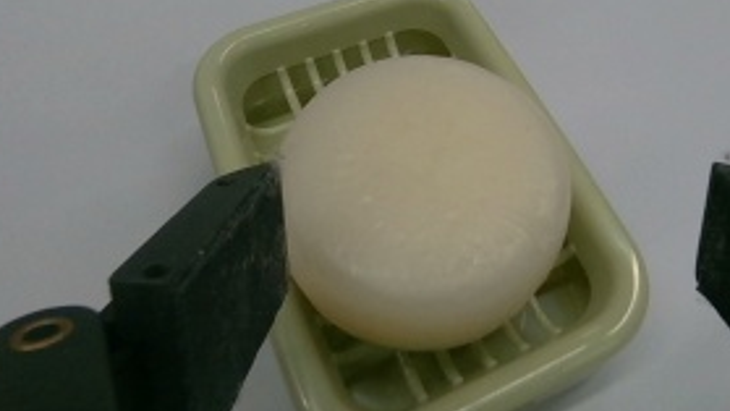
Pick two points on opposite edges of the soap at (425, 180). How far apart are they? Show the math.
True size ≈ 7.3 cm
Endpoints: (425, 56), (425, 349)
Size in the image = 349 - 56 = 293 px
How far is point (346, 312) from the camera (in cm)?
11.9
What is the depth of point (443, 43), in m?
0.176
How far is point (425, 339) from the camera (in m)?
0.119
